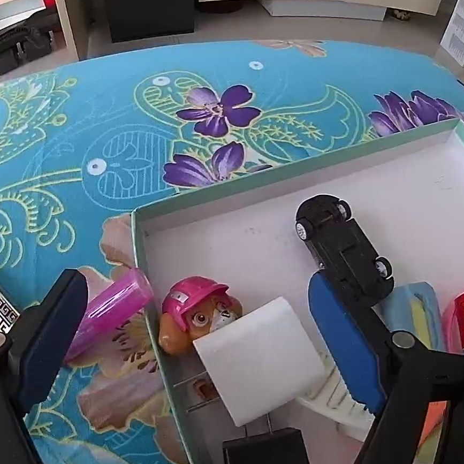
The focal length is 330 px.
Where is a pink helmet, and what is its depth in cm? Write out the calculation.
Position in the image: (189, 290)
Endpoints: (169, 314), (217, 282)
Apparent size = √((217 - 169)² + (314 - 282)²) = 58 px
True size ≈ 2.8 cm
Distance = focal length × true size / apparent size = 330 × 2.8 / 58 = 15.9 cm
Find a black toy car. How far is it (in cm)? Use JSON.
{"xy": [335, 239], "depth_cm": 17.4}
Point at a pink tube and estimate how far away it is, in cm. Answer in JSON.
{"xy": [130, 292], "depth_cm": 14.9}
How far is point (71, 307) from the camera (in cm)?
9.5
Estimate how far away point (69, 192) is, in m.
0.227
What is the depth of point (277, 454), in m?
0.110
